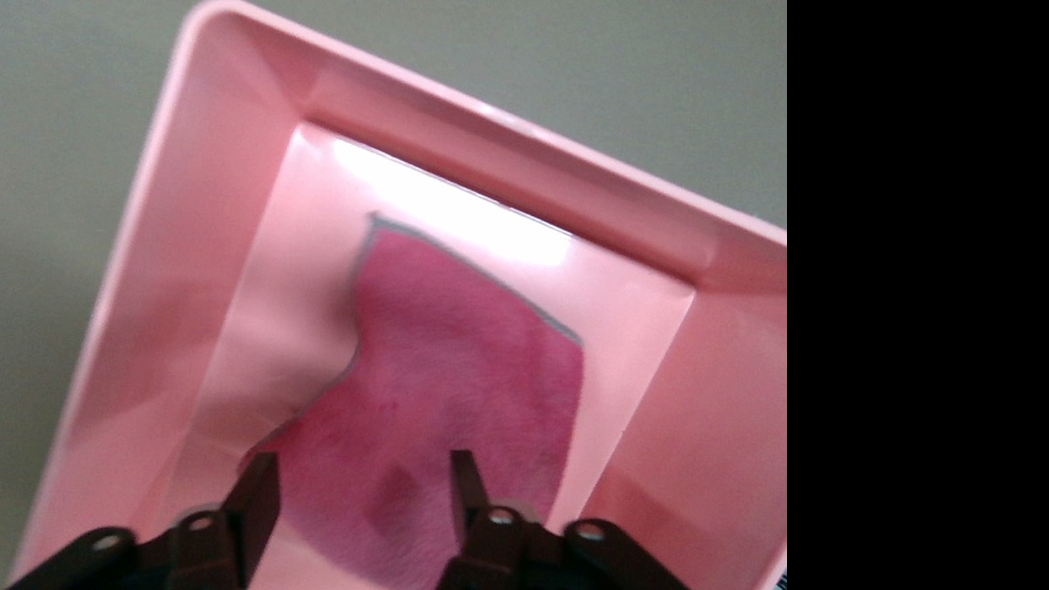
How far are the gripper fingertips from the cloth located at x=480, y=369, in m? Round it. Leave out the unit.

0.10

